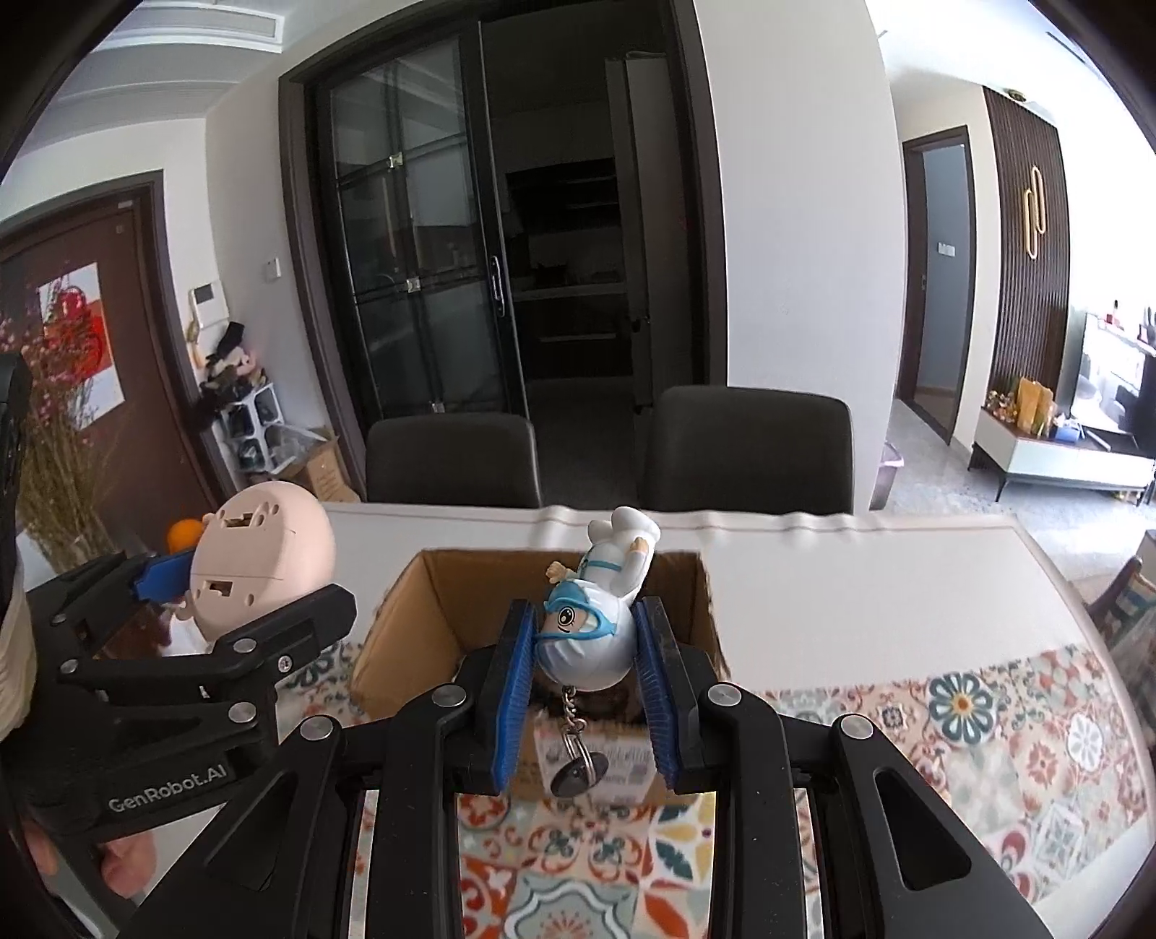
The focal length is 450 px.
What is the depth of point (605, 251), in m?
2.987
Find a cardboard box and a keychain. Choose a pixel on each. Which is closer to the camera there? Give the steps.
Cardboard box: pixel (447, 604), depth ≈ 38.9 cm
Keychain: pixel (584, 647), depth ≈ 10.4 cm
Depths: 10.4 < 38.9
Closer: keychain
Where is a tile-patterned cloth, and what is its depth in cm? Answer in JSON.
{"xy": [587, 859], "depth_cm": 25.7}
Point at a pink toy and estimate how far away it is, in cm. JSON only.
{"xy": [266, 549], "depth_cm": 11.9}
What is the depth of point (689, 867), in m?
0.241
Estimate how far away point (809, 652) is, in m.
0.399
